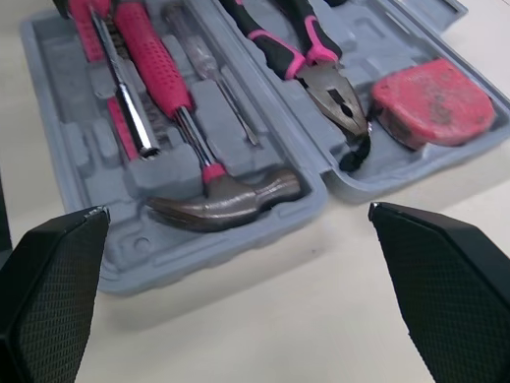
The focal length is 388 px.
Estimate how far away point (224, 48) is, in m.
0.246
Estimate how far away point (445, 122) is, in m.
0.209
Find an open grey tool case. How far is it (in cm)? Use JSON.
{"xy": [183, 257], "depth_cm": 17.2}
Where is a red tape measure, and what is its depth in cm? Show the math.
Pixel: (433, 100)
Edge pixels: (381, 123), (483, 90)
Size in the image = √((483 - 381)² + (123 - 90)²) = 107 px
Physical size ≈ 6.0 cm
Depth = focal length × physical size / size in the image = 388 × 6.0 / 107 = 21.8 cm
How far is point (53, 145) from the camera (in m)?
0.204
